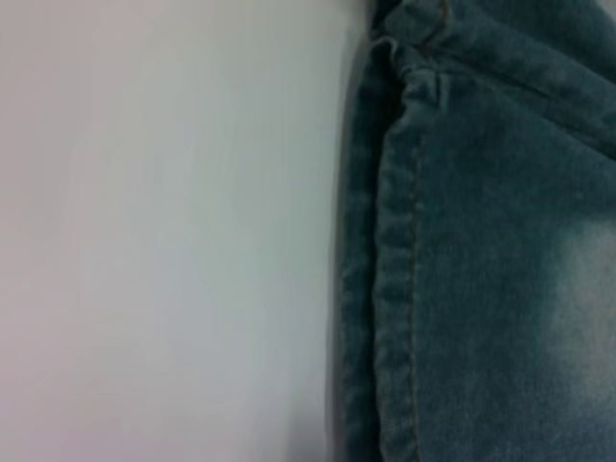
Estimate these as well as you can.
Question: Please compare the spot at (528,181) and the spot at (234,244) and say which is nearer to the camera.
Answer: the spot at (234,244)

Question: Check which of the spot at (15,166) and the spot at (393,56) is farther from the camera.
Answer: the spot at (393,56)

Question: Compute the depth of the spot at (209,395) in camera coordinates. Use cm.
Answer: 15.2 cm

Question: How far away does the spot at (461,80) sit from the point where this was shot? Use cm.
Answer: 18.8 cm

Question: Is the spot at (33,403) nearer than 6 cm to the camera or not?
Answer: no

Question: Calculate the distance from the spot at (528,181) to the spot at (461,80). Use cm.
Answer: 4.9 cm

Question: Next, the distance between the spot at (393,56) and the spot at (15,166). Use cm.
Answer: 10.7 cm

